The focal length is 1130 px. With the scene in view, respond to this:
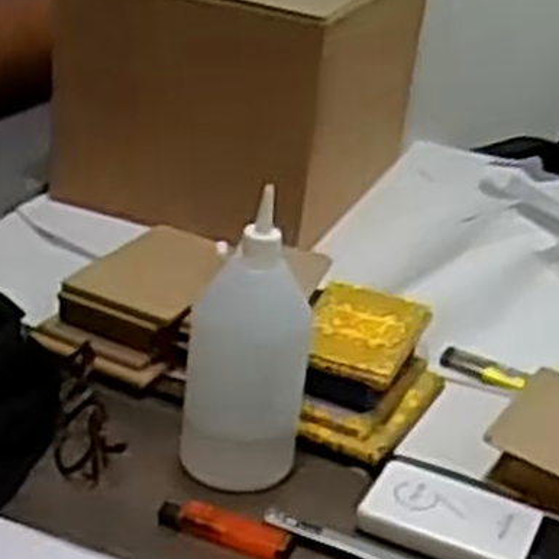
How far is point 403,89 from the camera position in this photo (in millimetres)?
1261

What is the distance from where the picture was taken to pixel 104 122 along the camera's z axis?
41.85 inches

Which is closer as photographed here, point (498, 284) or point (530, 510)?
point (530, 510)

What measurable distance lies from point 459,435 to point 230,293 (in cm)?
22.0

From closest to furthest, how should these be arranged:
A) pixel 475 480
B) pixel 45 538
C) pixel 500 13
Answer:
pixel 45 538
pixel 475 480
pixel 500 13

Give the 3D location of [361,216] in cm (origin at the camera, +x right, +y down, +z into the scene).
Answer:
(8.3, -6.3, 115.3)

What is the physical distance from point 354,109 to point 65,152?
27.7 cm

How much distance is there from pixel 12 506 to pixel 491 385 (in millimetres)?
378

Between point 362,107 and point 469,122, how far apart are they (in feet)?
2.719

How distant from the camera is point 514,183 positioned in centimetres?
117.9

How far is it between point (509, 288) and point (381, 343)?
0.239 m

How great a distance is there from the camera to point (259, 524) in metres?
0.703

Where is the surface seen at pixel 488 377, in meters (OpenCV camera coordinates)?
(0.164, 0.077, 0.881)

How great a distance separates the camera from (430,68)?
1895mm

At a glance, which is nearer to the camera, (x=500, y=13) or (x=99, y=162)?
(x=99, y=162)

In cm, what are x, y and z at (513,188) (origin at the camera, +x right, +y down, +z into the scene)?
(24.2, -9.3, 117.9)

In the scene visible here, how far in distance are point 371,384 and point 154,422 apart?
0.153 meters

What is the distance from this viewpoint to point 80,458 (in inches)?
29.65

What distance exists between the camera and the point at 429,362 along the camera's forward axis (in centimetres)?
89.5

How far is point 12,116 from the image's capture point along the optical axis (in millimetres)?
1289

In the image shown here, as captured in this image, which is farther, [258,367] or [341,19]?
[341,19]

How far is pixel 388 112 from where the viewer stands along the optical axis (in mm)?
1250

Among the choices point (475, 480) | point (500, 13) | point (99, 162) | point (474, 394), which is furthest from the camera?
point (500, 13)
